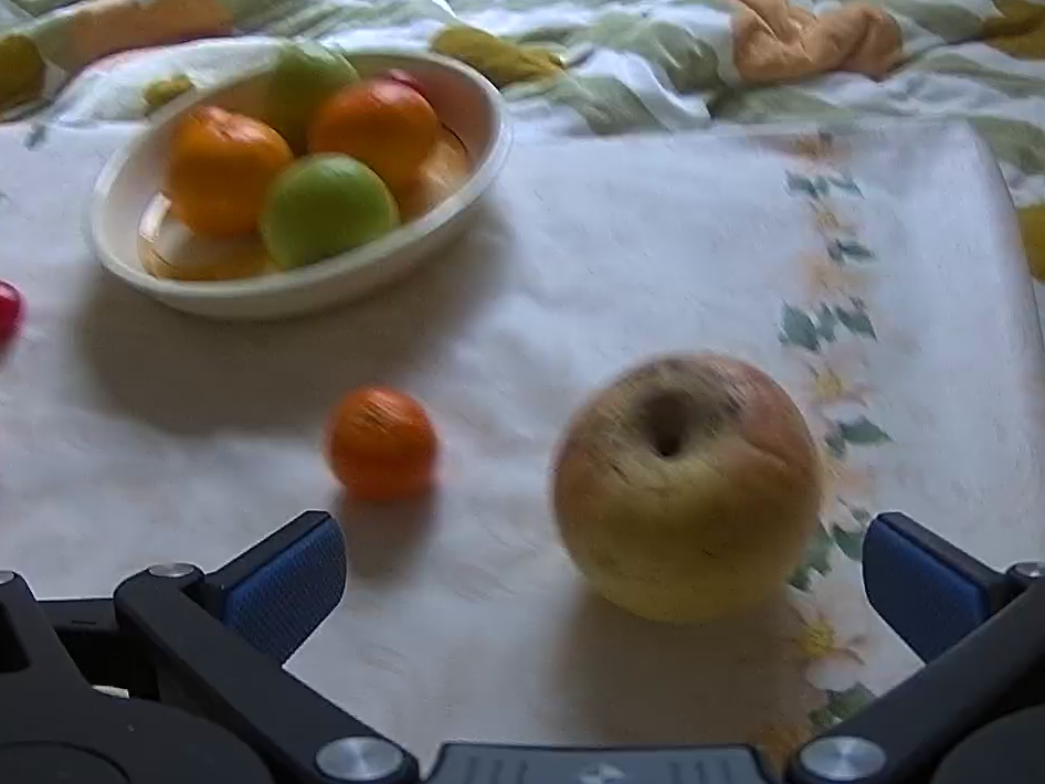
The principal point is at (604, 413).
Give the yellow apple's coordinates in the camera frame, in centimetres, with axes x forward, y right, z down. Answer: (18.5, 2.0, 3.6)
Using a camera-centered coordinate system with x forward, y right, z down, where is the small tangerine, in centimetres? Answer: (23.3, -6.3, 3.2)
